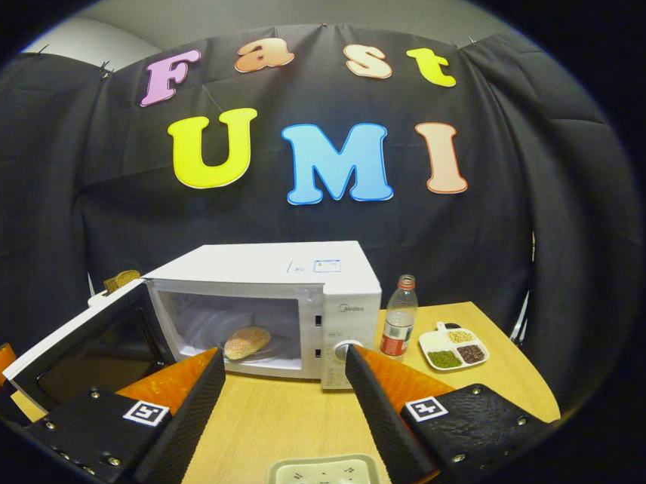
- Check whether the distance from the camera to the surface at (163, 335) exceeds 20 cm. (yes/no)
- yes
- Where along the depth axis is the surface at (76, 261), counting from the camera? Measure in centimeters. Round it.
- Maybe 56 cm.
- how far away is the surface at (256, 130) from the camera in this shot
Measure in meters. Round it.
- About 0.71 m.
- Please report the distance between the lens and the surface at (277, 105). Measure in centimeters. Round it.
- About 69 cm.
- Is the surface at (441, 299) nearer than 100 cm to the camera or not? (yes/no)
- yes
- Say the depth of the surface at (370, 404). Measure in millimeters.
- Around 90 mm.
